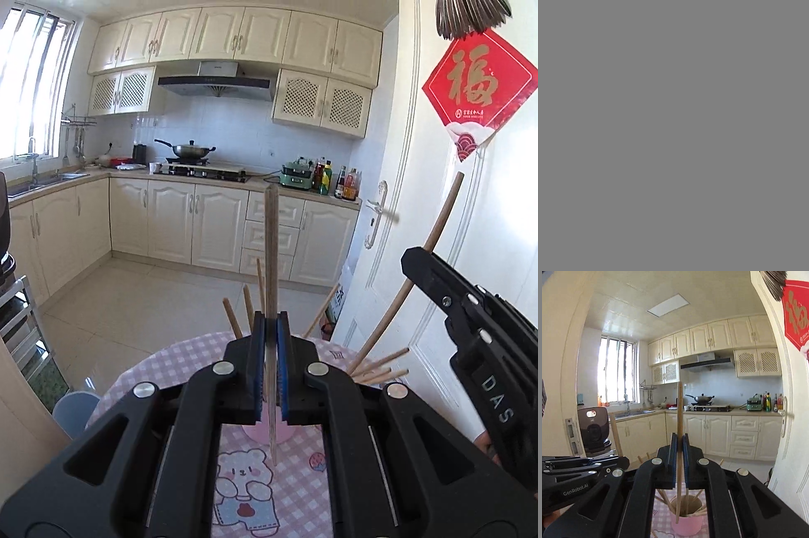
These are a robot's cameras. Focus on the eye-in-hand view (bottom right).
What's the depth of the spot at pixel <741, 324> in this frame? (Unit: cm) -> around 149.6cm
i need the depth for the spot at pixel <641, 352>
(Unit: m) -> around 2.577m
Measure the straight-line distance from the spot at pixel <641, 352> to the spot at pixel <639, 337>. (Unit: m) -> around 0.347m
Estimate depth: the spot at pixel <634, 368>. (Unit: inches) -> around 99.9in
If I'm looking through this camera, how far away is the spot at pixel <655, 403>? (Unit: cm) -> around 290.0cm
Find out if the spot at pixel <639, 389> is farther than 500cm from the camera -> no
